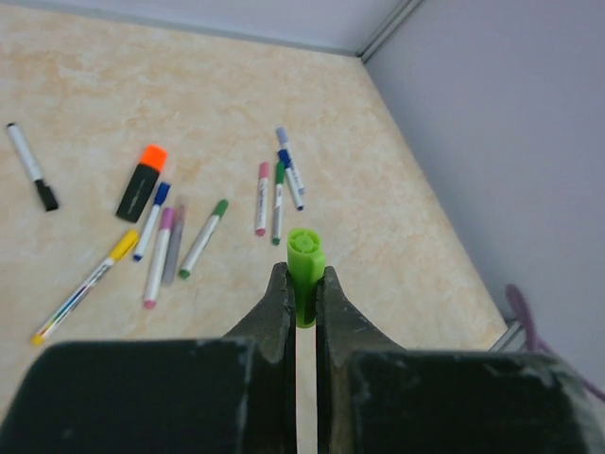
How far back from the lens is the point at (561, 167)? Use meters. No need to be exact. Leave out the unit.
=> 0.69
What's the camera depth reading for the point at (58, 113)? Use meters. No need to be exact. Leave out the unit.
=> 0.42
How far into the scene is the point at (318, 268), counting from the camera? Use meters. No need to be exact. Leave out the unit.
=> 0.12
How far apart are the point at (561, 167) and the point at (276, 252) in real space, point to point? Use meters. No need to be exact. Leave out the unit.
=> 0.57
Of the point at (276, 252) and the point at (74, 170), which is a longer way from the camera?
=> point at (276, 252)
Would the point at (129, 225) be more than 0.3 meters from the camera in this shot? (yes/no)
=> Yes.
Check whether the distance from the camera to the point at (115, 75) exceeds 0.2 meters. (yes/no)
=> Yes.
How far is the point at (129, 225) from the point at (74, 170)? Use meters. No need to be exact. Leave out the unit.
=> 0.09
